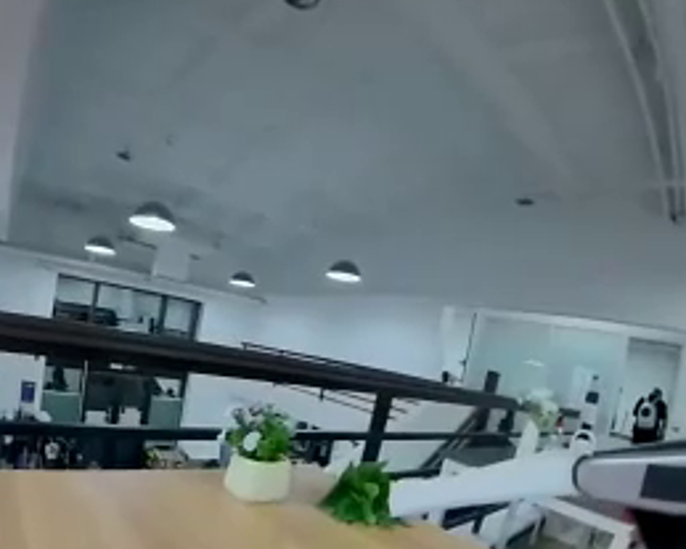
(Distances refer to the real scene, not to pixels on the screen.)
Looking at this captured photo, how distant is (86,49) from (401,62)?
8.793ft

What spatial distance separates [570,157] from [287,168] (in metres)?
3.173

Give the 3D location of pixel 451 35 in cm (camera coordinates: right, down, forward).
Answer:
(87.2, -181.8, 308.8)

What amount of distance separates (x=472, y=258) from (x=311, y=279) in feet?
8.214

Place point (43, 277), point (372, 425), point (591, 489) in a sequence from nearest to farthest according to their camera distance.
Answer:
point (591, 489) < point (372, 425) < point (43, 277)

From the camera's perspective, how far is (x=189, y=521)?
489 mm

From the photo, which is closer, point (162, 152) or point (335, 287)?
point (162, 152)

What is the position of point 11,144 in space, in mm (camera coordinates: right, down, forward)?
(-2204, -1073, 2259)

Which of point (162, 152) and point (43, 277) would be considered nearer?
point (162, 152)

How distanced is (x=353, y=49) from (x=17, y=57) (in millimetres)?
2518

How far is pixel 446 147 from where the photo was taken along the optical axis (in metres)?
4.532

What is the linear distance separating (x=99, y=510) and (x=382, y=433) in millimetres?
1173

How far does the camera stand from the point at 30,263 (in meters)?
5.212

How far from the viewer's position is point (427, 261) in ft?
19.647

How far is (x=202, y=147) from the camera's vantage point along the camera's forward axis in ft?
15.444

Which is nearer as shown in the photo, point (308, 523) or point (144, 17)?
point (308, 523)

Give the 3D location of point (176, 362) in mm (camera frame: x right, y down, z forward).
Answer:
(-393, 199, 881)

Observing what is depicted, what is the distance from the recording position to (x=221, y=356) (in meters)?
0.960

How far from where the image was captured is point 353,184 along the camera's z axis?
544.8 centimetres

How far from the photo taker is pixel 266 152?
486.8cm

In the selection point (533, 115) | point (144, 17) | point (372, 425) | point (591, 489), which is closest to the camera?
point (591, 489)

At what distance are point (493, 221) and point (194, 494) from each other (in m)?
5.562

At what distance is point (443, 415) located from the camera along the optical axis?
16.139 ft
